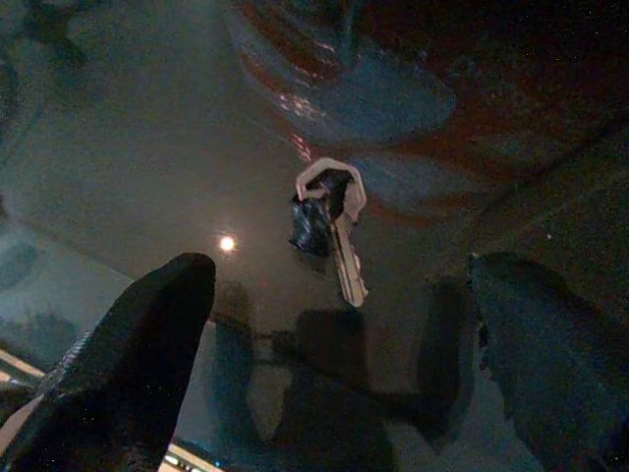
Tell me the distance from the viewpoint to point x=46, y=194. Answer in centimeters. 15.2 cm.
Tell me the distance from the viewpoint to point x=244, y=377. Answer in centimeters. 12.6 cm.
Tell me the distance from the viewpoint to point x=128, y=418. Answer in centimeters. 6.2 cm.
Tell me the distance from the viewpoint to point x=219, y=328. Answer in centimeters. 13.1 cm.
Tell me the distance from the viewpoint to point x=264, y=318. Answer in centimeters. 13.1 cm.
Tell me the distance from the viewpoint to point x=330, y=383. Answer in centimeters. 12.5 cm.
